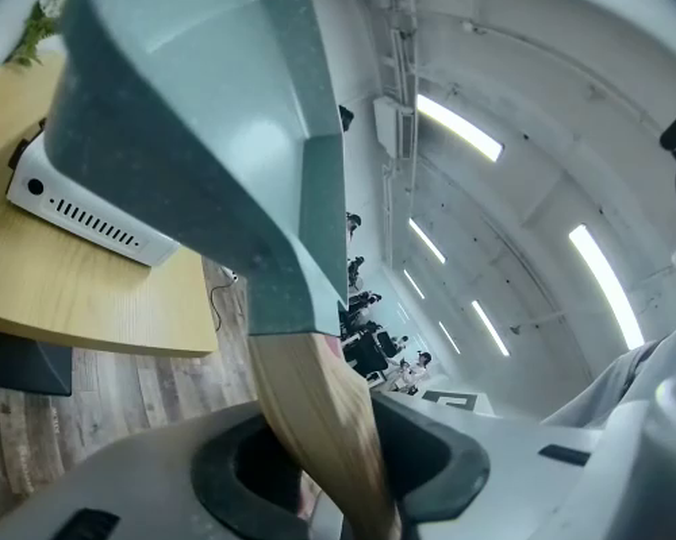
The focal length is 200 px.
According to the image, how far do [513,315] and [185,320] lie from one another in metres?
5.060

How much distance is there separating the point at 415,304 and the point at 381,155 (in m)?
4.543

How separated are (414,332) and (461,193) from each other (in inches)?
174.83

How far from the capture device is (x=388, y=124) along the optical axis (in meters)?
2.966

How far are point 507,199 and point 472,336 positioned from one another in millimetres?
4586

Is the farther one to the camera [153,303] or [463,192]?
[463,192]

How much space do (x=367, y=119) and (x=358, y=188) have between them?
1541mm

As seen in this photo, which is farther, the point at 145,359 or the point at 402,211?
the point at 402,211

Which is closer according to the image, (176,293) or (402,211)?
(176,293)

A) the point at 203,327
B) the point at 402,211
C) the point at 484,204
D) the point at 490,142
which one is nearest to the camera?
the point at 203,327

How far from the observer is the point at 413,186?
377.9 cm

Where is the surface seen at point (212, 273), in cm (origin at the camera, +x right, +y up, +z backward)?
(-120.5, -0.9, -178.8)

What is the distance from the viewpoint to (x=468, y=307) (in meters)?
5.027

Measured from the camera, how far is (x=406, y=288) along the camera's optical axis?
21.627 feet

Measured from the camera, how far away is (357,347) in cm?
250.4

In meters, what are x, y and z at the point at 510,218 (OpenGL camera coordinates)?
(2.464, 0.814, -2.444)

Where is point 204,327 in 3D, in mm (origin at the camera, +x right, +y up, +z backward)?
(-251, -103, -331)

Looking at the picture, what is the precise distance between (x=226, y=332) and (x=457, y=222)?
448.7cm

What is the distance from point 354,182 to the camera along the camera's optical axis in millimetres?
4398

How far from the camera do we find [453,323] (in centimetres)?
578.4

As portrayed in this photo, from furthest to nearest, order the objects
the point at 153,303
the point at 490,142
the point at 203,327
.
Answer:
1. the point at 490,142
2. the point at 203,327
3. the point at 153,303

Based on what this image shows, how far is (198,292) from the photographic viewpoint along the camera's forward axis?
1.203 feet

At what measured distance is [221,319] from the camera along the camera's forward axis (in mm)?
1486
